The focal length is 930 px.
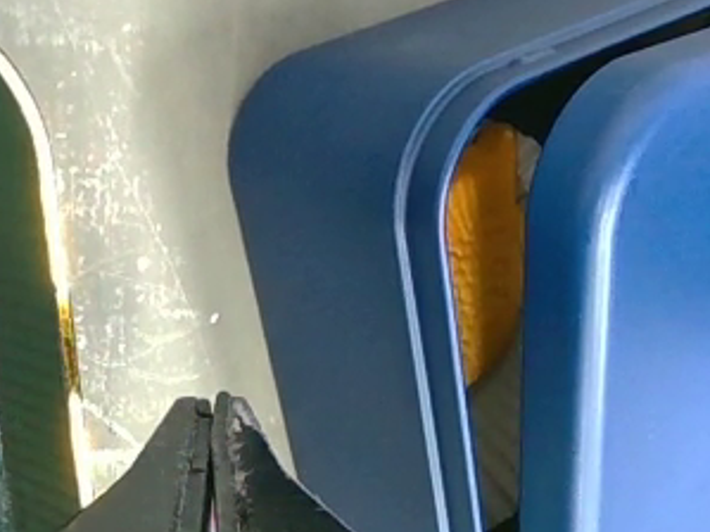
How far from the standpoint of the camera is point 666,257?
0.497 feet

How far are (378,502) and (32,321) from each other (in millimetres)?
78

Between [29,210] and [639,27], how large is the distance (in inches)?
4.10

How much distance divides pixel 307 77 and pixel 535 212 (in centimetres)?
5.3

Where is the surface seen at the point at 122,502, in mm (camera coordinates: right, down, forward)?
(-25, 25, 95)

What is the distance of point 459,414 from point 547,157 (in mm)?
43

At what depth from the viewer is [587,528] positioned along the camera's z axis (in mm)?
160

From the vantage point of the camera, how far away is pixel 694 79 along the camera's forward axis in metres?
0.147

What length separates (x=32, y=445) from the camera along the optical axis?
0.528ft

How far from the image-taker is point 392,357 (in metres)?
0.160

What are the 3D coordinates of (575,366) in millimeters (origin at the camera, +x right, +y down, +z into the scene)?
(33, 15, 147)

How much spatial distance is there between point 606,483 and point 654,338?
0.025 metres

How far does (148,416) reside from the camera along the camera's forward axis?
18.8cm

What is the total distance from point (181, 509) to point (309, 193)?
0.081m

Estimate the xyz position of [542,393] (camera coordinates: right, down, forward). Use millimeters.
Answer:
(29, 20, 154)

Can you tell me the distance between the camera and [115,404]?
0.599ft

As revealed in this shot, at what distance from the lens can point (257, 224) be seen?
0.184 metres

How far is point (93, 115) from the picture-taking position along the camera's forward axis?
0.548 ft
